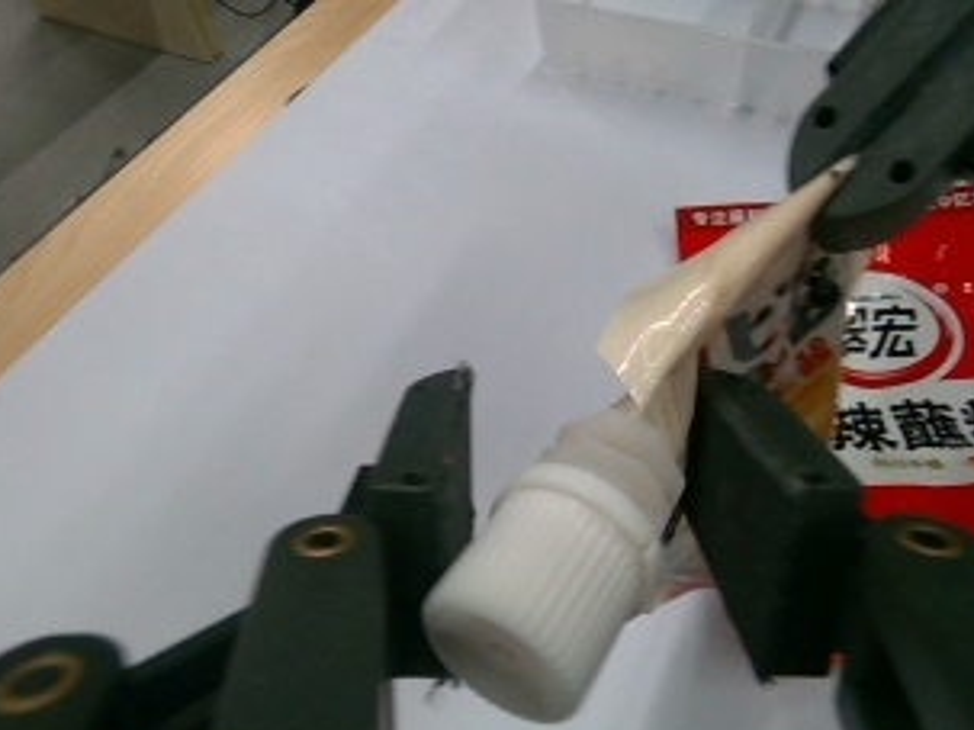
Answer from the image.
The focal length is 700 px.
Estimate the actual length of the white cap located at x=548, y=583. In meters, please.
Looks like 0.037 meters.

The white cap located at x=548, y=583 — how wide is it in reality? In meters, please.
Something like 0.019 meters.

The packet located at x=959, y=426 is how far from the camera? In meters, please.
Approximately 0.284 meters.

